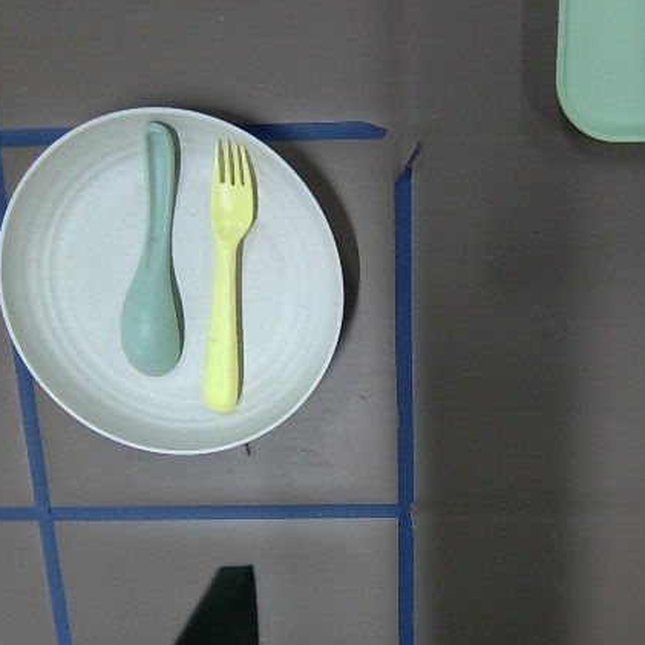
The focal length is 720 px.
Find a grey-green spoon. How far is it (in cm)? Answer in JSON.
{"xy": [153, 285], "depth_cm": 43.0}
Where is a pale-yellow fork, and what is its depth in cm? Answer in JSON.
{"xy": [224, 293], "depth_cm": 43.0}
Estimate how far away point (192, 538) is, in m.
0.48
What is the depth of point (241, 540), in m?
0.48
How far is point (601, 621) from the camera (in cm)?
49.6
